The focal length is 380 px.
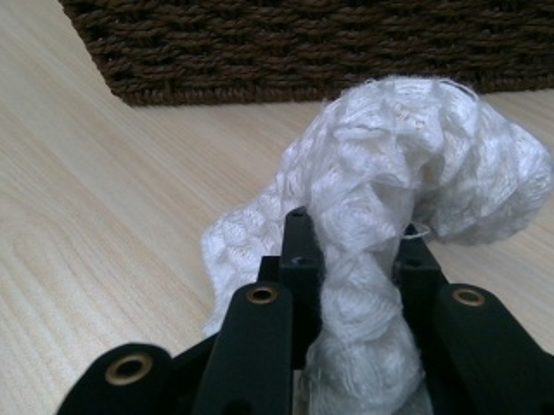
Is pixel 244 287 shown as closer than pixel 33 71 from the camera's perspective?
Yes

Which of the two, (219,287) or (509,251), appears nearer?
(219,287)

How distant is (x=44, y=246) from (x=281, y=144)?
11.6cm

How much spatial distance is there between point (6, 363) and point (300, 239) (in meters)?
0.13

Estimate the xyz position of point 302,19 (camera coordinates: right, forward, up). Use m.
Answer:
(0.012, 0.171, 0.086)

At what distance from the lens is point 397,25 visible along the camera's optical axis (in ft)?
0.57

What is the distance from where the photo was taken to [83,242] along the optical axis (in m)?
0.17

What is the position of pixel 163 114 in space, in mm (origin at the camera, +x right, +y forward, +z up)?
(-61, 209, 50)

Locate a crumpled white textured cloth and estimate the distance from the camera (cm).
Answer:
(407, 182), 7.8 cm

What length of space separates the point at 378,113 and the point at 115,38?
0.509ft

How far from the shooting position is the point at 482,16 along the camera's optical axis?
16.9 cm

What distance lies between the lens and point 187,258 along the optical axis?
162mm

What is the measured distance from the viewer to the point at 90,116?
0.21 m

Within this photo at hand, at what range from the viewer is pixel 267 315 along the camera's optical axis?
65mm

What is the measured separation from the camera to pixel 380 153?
0.08 m

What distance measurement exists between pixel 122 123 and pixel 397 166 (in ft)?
0.56

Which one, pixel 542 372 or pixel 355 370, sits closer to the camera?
pixel 542 372

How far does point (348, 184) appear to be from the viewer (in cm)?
8.1
